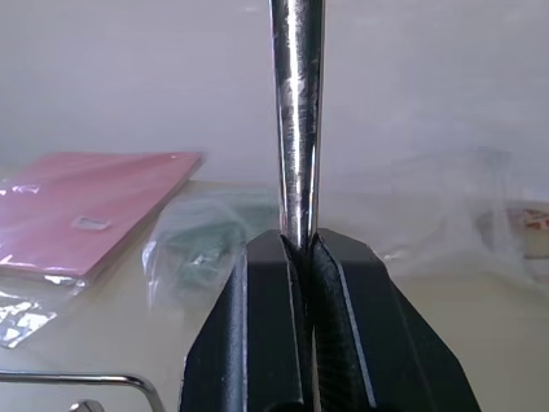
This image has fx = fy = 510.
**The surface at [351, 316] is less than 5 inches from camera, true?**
Yep.

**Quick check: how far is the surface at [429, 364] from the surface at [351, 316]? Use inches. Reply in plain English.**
They're about 0.4 inches apart.

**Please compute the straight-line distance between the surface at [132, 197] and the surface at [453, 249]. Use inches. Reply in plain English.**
Roughly 15.8 inches.

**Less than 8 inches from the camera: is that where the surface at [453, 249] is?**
Nope.

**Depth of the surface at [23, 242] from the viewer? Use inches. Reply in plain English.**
I'd estimate 23.3 inches.

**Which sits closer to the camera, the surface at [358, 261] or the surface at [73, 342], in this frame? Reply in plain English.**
Should be the surface at [358, 261].

